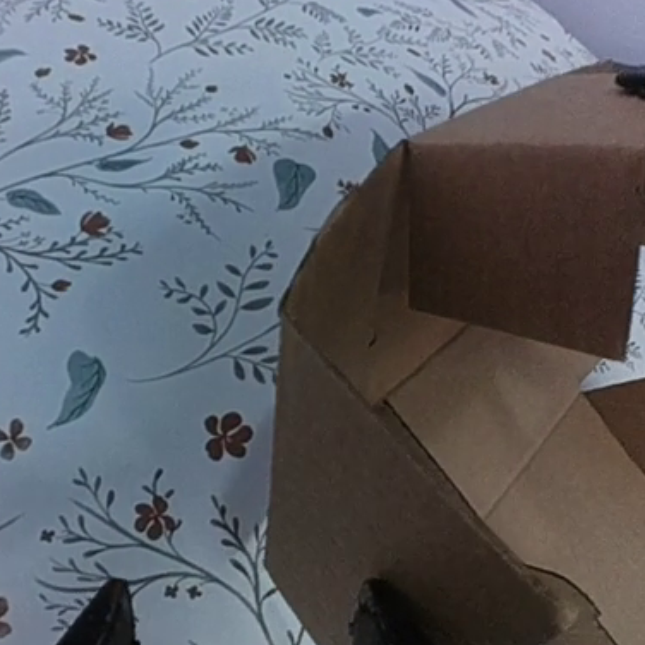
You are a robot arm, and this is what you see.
- Left or right of the gripper: the cardboard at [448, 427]?
a) right
b) left
- a
- Along the approach vector, what's the offset from the TCP to the cardboard?
a) 866 mm
b) 210 mm
c) 104 mm
d) 427 mm
- c
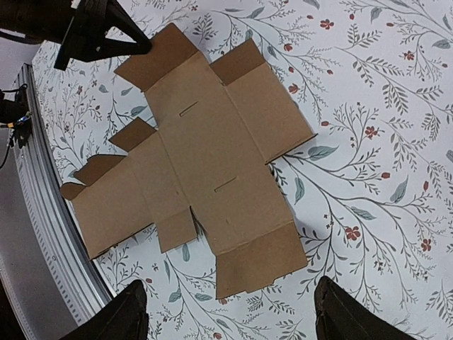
- Along the approach vector, what's the offset from the TCP to the cardboard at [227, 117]?
a) 525 mm
b) 833 mm
c) 208 mm
d) 330 mm
- c
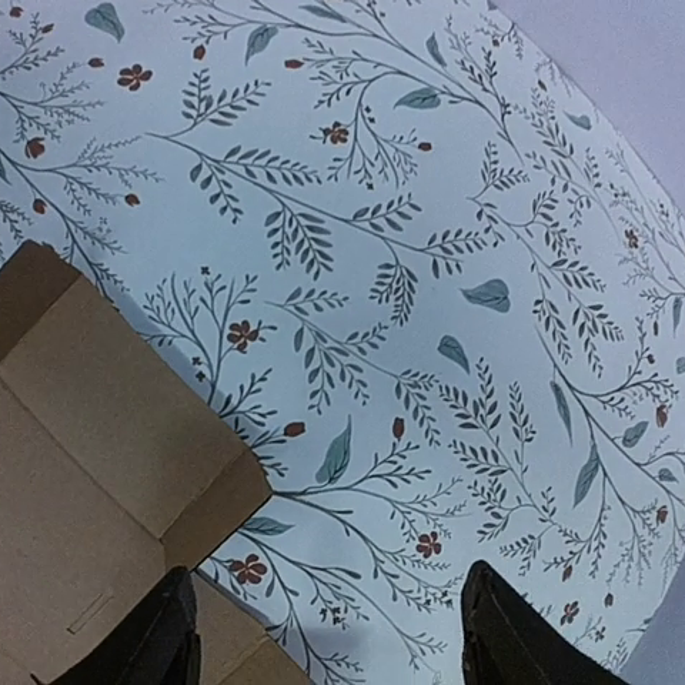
- Along the approach vector, what's the offset from the TCP to the box at [46, 467]?
a) 57 mm
b) 111 mm
c) 79 mm
d) 156 mm
- c
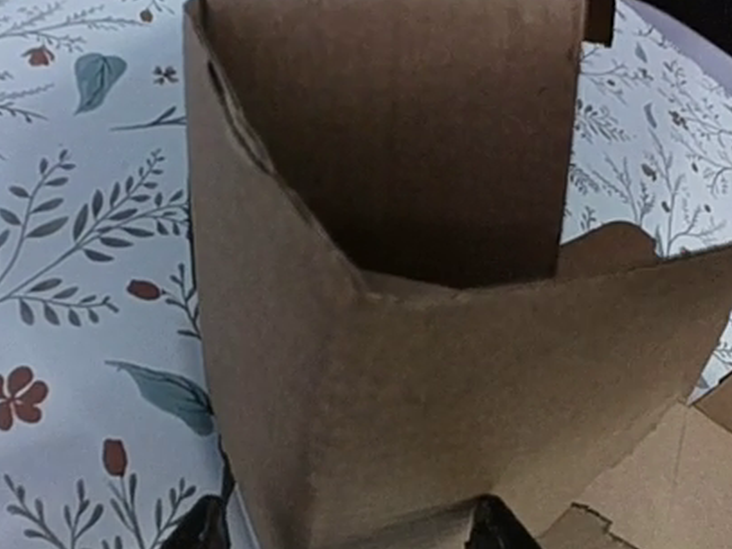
- Along the approach vector, what's the offset from the TCP to the paper box at [383, 76]? I need it in millimeters.
- 20 mm
